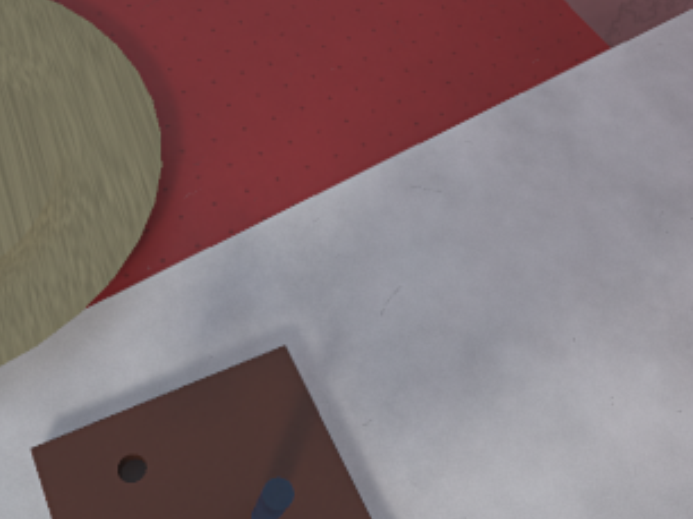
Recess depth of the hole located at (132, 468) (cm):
1 cm
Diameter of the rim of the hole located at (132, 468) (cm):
1 cm
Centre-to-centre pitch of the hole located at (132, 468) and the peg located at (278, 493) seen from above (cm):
5 cm
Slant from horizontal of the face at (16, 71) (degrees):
21°
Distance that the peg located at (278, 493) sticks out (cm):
5 cm
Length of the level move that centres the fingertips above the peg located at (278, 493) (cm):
3 cm
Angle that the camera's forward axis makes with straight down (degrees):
32°
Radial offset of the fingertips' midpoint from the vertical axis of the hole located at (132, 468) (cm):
6 cm
